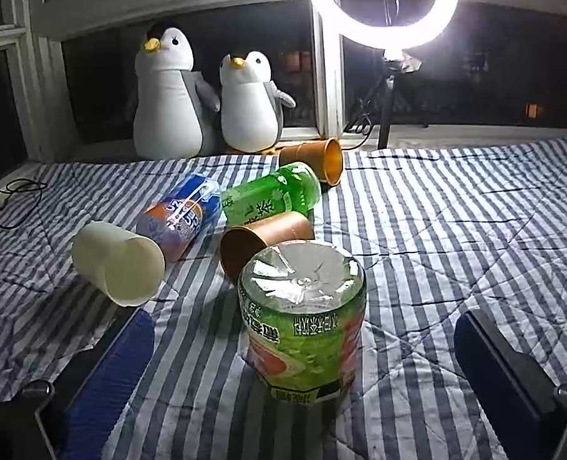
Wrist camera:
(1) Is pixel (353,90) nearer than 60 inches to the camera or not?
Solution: Yes
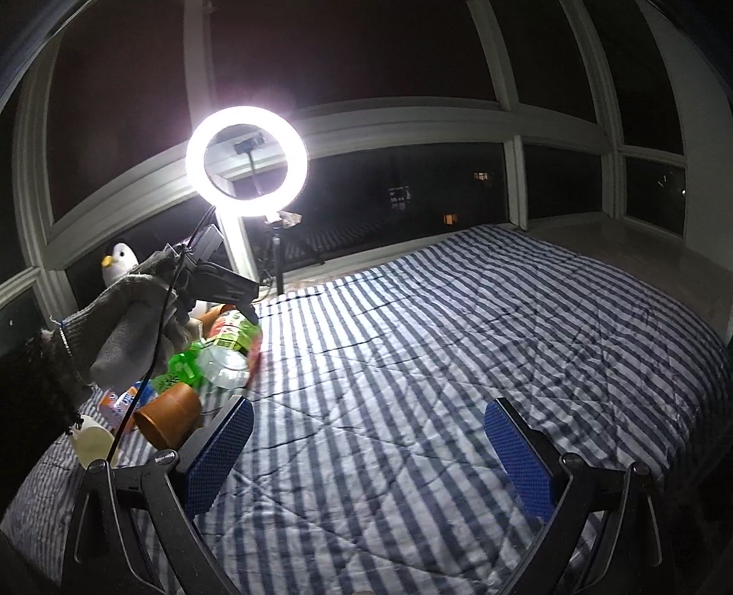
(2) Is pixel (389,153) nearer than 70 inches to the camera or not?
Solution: Yes
